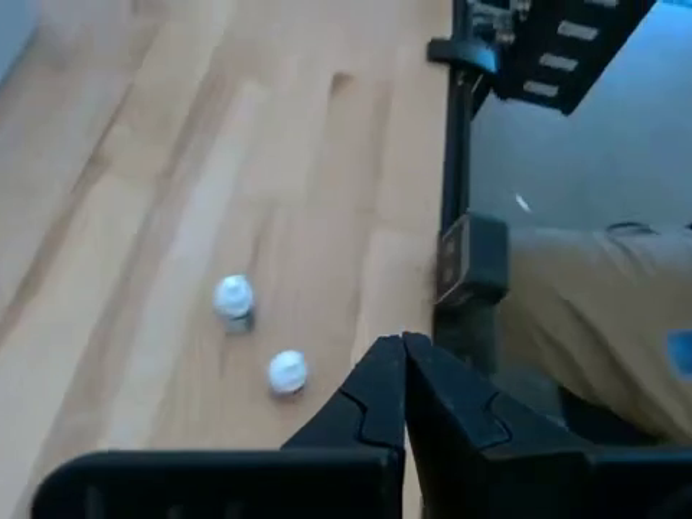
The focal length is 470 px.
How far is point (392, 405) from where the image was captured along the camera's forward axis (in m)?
0.070

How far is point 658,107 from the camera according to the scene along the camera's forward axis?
5.669 ft

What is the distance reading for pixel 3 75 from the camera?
1.058 feet

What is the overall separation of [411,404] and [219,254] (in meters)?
0.218

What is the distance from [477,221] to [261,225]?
0.133 m

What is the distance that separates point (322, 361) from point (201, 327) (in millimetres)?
71

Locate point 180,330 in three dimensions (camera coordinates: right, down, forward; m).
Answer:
(-0.092, 0.040, 0.261)

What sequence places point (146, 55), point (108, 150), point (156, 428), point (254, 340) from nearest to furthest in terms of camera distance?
1. point (156, 428)
2. point (254, 340)
3. point (108, 150)
4. point (146, 55)

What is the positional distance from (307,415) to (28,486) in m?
0.134

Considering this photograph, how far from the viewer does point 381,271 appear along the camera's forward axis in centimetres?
29.6

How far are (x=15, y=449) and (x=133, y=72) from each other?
0.258 m

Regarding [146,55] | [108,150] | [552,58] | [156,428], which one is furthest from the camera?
[552,58]

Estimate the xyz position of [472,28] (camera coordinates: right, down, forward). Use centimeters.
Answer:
(11.6, -21.3, 42.8)

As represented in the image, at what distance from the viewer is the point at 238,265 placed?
0.284 metres

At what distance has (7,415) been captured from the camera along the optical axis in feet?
0.754

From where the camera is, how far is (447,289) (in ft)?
0.844

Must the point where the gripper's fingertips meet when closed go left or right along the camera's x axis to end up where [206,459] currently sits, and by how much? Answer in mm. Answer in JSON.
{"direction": "left", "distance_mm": 23}

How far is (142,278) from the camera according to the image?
0.892 feet

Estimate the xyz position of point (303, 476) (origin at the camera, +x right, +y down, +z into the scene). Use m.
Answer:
(-0.003, 0.017, 0.036)

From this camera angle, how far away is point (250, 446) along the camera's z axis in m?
0.238

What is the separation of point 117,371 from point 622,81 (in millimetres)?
2059

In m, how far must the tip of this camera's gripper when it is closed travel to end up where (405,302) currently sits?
0.181

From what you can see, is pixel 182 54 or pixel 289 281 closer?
pixel 289 281

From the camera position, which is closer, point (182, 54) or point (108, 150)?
point (108, 150)

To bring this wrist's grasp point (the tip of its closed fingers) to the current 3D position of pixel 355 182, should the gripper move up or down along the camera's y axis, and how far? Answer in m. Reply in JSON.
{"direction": "up", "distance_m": 0.074}

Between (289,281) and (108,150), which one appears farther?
(108,150)

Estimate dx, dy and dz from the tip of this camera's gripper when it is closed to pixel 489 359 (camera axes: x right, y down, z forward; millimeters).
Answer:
(65, 33, 139)
